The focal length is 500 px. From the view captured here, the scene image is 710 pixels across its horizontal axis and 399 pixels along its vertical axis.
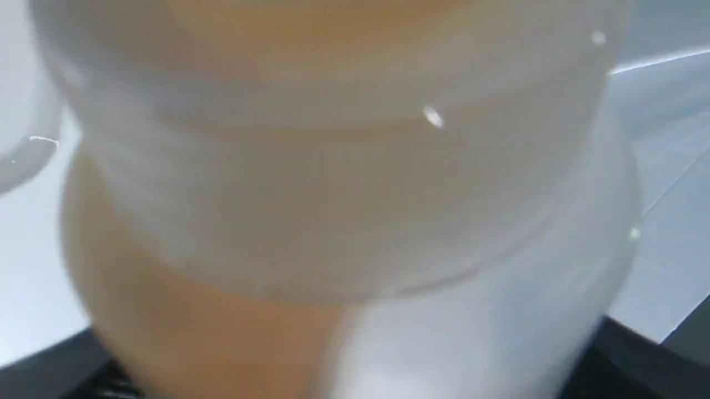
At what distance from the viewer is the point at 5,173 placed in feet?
1.002

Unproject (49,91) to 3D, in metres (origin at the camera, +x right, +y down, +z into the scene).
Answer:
(-0.188, -0.048, 0.308)

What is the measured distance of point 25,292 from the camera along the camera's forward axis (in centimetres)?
39.6

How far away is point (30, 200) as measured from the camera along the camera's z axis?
0.347 metres

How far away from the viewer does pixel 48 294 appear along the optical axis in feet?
1.423

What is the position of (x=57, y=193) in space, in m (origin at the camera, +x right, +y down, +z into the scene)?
(-0.221, 0.018, 0.373)

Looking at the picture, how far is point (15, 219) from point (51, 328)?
179 millimetres

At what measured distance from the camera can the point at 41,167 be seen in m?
0.339

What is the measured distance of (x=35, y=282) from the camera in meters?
0.405

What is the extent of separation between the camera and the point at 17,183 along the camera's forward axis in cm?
32.3

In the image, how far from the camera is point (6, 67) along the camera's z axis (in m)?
0.270

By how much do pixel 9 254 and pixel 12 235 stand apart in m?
0.017

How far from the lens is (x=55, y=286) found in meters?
0.440

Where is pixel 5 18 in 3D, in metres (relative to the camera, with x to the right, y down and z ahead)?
(-0.177, -0.076, 0.253)
